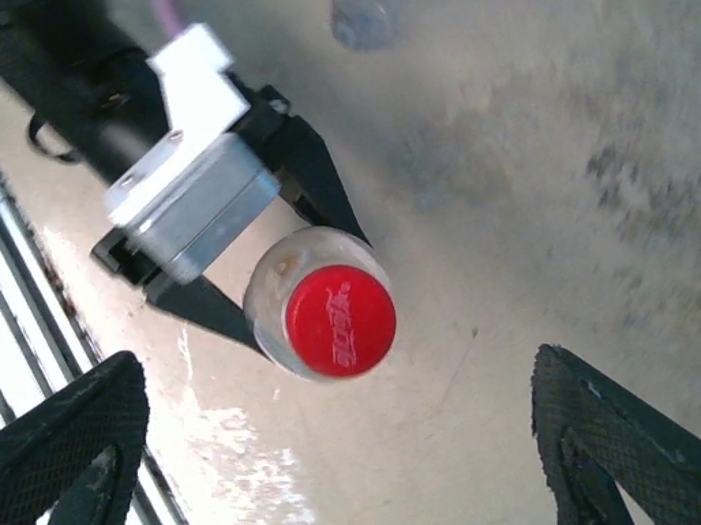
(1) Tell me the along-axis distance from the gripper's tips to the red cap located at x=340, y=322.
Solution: 4.0 centimeters.
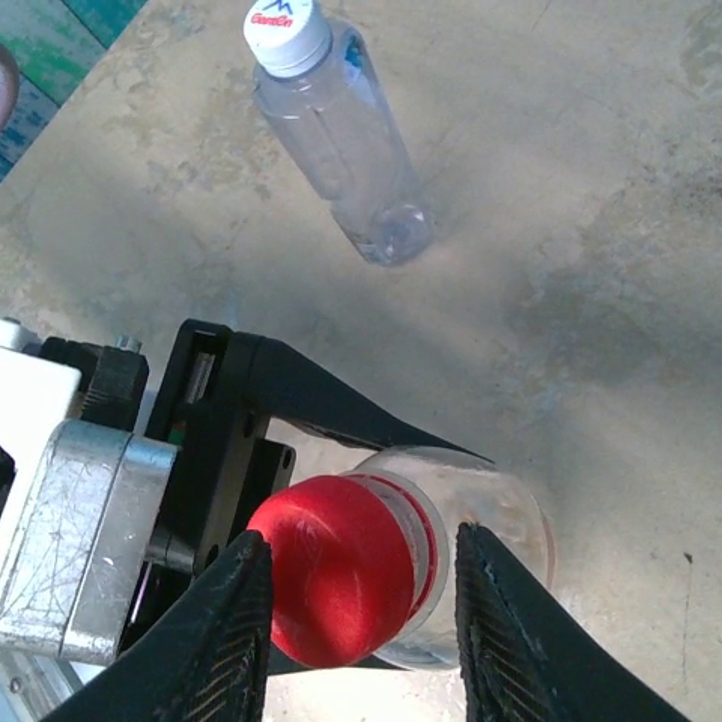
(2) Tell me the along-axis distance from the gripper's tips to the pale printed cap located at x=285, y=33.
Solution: 19.4 centimeters.
